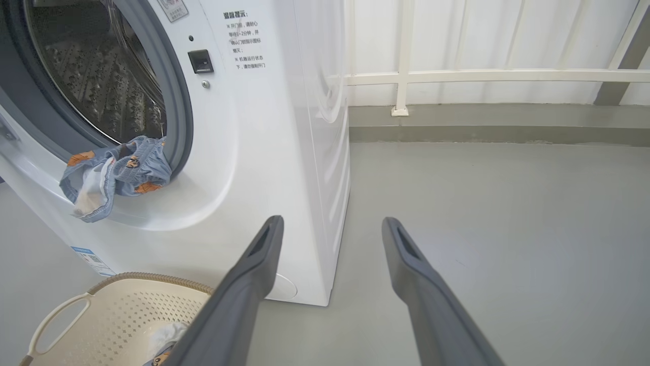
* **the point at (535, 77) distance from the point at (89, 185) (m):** 1.265
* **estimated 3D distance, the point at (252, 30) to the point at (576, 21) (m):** 1.140
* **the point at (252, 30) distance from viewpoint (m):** 0.207
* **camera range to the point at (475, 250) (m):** 0.566
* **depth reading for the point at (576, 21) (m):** 0.768
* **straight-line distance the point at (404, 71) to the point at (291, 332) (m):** 0.894
